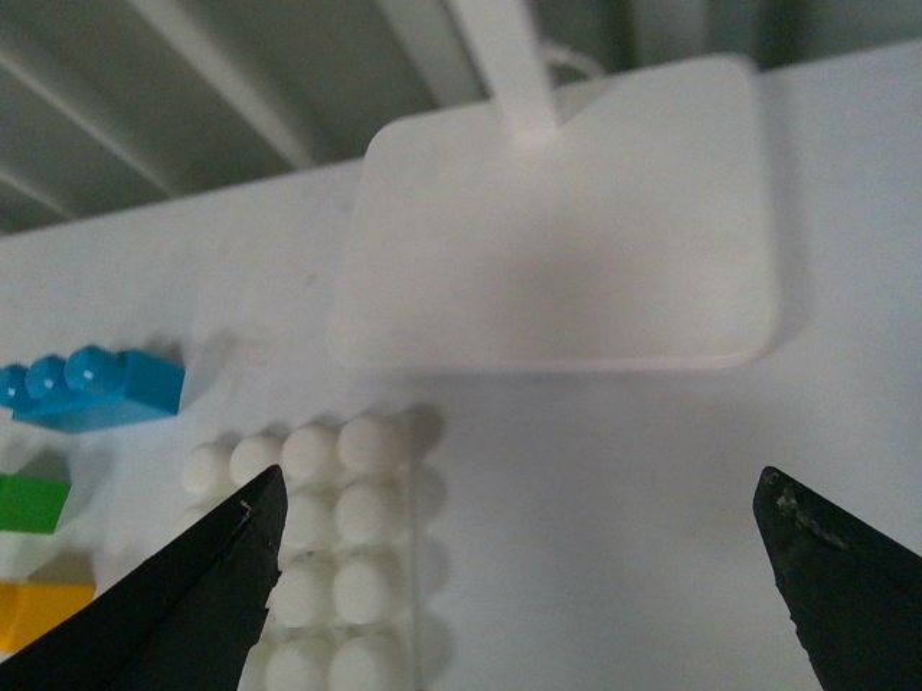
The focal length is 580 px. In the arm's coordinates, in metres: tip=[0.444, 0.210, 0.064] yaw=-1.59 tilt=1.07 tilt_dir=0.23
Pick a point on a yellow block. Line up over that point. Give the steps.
Yellow block: at (33, 608)
Spot straight below the gripper: (633, 576)
Error right in the image ~ -0.306 m
Error up in the image ~ -0.008 m
Image right, in the arm's axes = (cos(yaw), sin(yaw)) = (cos(-1.59), sin(-1.59)) = (-0.019, -1.000)
Image up, in the arm's axes = (-sin(yaw), cos(yaw)) = (1.000, -0.019)
Move = error right * image right + error up * image up = -0.306 * (-0.019, -1.000) + (-0.008) * (1.000, -0.019) = (-0.002, 0.306) m
Target = tip + move = (0.444, 0.210) + (-0.002, 0.306) = (0.442, 0.516) m
Distance to move = sqrt((-0.002)**2 + 0.306**2) = 0.306 m
Lined up already (within 0.02 m)? 0.306 >= 0.02, so no
